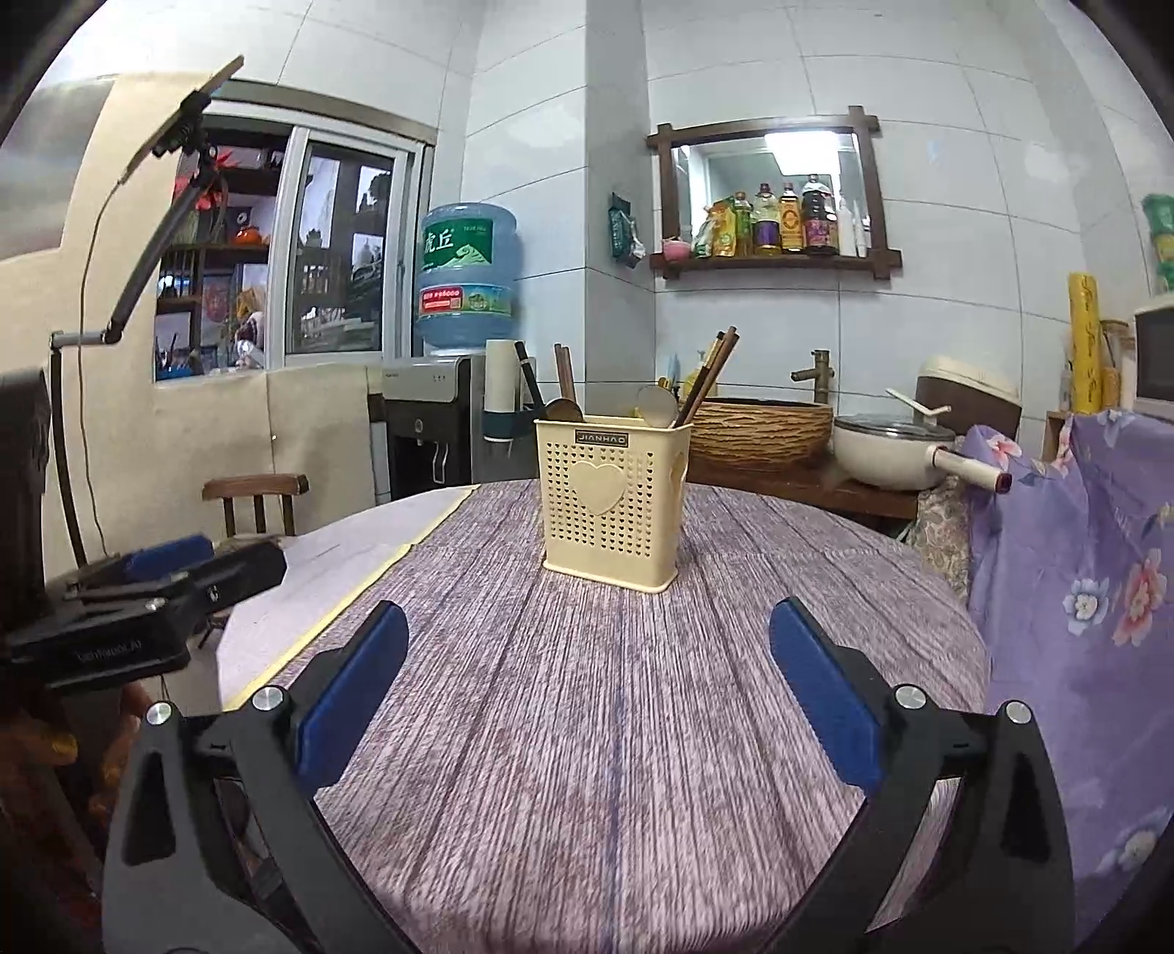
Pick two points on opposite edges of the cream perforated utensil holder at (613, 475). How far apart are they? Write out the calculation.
Physical span ≈ 13.7 cm
Edges: (541, 494), (680, 509)
Span in the image = sqrt((680 - 541)^2 + (509 - 494)^2) = 140 px
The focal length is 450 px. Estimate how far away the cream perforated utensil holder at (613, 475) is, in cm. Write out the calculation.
Depth = focal length * physical span / span in the image = 450 * 13.7 / 140 = 44.0 cm
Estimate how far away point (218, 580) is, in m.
0.111
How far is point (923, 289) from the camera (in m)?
0.924
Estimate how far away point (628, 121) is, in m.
1.134
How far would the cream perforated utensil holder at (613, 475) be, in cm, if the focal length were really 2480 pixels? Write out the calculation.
Depth = focal length * physical span / span in the image = 2480 * 13.7 / 140 = 242.7 cm
